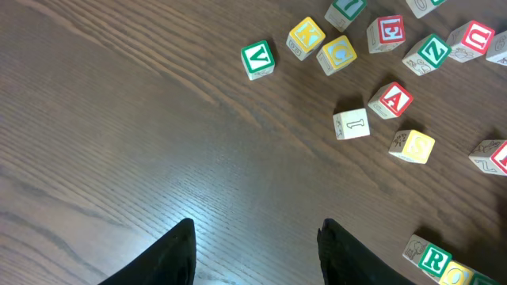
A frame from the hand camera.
what's the side-to-side gap from the fingers to the yellow-faced cube at (413, 145)
[cm] right 17.5 centimetres
left/right + up/down from the gripper axis to the block at (306, 36)
[cm] right 5.7 centimetres / up 5.4 centimetres
For alignment with the yellow cube at (458, 274), is a left correction of the hand required? no
In its own camera frame, must the tool tip rise or drop to point straight at the yellow cube at (458, 274)? down
How far does the camera sit from the yellow-faced cube at (413, 145)? [cm] 28.3 centimetres
gripper pushed 40 centimetres where it points... still short of the block at (306, 36)? no
